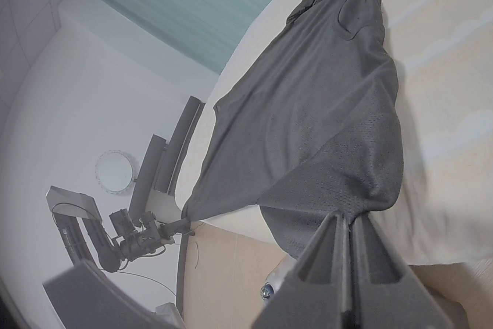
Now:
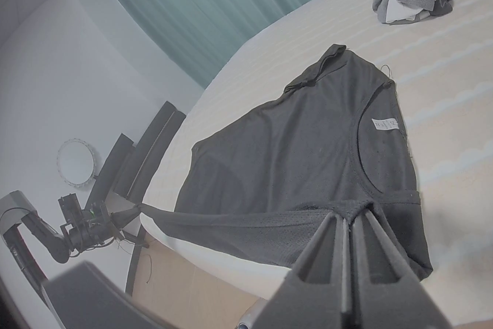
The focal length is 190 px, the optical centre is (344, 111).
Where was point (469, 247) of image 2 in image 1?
[479, 125]
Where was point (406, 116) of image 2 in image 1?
[393, 15]
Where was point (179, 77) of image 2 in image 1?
[198, 70]
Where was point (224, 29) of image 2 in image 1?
[231, 15]
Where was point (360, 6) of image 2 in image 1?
out of view
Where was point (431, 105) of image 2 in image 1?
out of view
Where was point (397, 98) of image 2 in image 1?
[384, 4]
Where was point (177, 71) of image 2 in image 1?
[195, 65]
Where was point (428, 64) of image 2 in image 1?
out of view
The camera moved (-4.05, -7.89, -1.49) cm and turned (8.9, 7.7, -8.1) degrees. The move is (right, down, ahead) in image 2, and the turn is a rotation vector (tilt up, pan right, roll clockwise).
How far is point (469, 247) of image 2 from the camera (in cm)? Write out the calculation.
Match in image 1: (479, 125)
Lens distortion: too large to triangulate
Depth by eye ≈ 12.1 cm
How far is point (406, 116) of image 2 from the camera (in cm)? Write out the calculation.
Match in image 1: (393, 15)
Lens distortion: too large to triangulate
Depth by eye ≈ 24.2 cm
